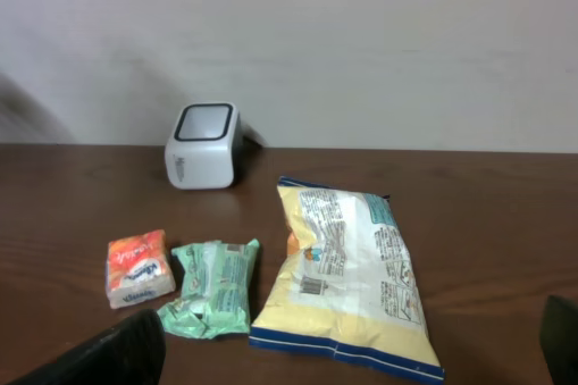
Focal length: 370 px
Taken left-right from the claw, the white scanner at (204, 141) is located 18.6 cm to the left.
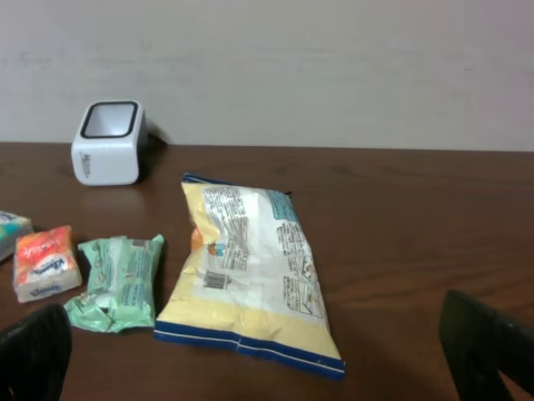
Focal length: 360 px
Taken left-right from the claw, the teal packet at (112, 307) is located 10.4 cm to the left.
